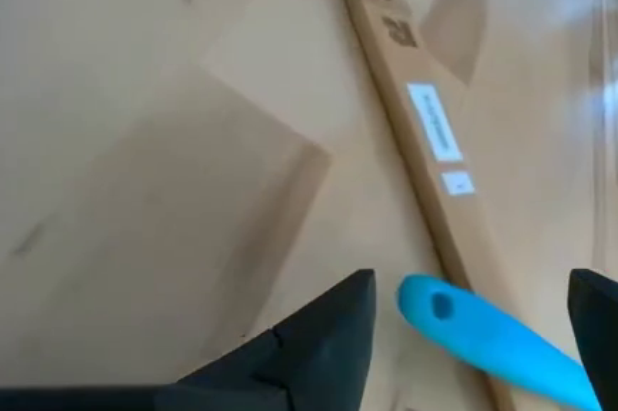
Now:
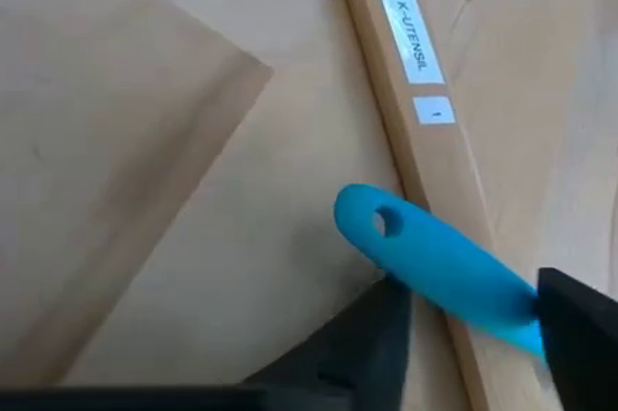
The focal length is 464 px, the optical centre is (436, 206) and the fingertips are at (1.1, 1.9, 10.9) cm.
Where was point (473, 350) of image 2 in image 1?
[514, 405]
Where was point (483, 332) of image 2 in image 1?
[519, 387]
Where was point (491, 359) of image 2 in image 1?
out of view
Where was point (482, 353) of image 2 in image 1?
[520, 407]
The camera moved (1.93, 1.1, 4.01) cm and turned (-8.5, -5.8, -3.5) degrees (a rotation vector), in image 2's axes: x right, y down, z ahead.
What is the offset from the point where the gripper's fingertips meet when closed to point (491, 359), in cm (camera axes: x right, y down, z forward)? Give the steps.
Same point in image 1: out of view, so can't triangulate
Depth by eye ≈ 9.4 cm
Right of the camera = (x - centre x) × depth / focal length = (491 - 436) × 9.4 / 464 = 1.1 cm
Down from the camera = (y - centre y) × depth / focal length = (359 - 206) × 9.4 / 464 = 3.1 cm
Offset = (right, down, depth) - fingertips = (1.1, 3.1, 9.4) - (1.1, 1.9, 10.9) = (0.0, 1.2, -1.5) cm
Would closing now pinch that exact spot? yes
